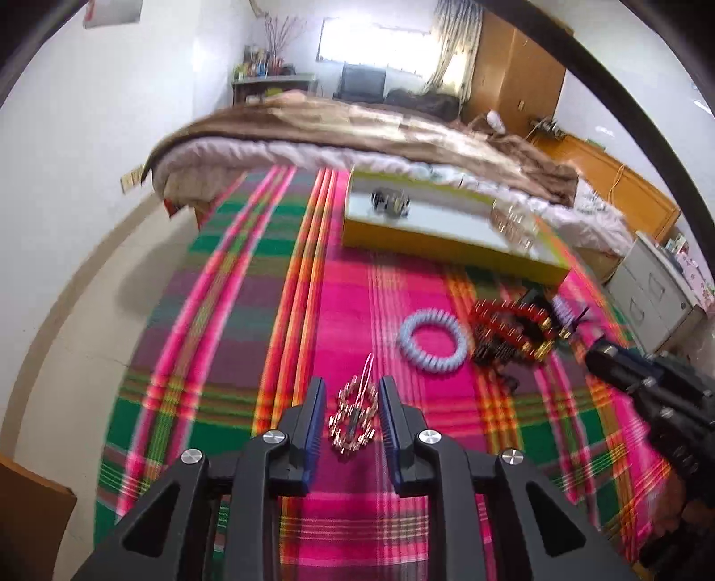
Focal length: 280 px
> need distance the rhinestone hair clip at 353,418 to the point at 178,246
48.2 in
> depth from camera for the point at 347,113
38.0 in
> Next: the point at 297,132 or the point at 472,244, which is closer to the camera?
the point at 472,244
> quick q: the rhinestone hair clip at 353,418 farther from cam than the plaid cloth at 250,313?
no
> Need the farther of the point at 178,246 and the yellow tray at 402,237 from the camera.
the point at 178,246
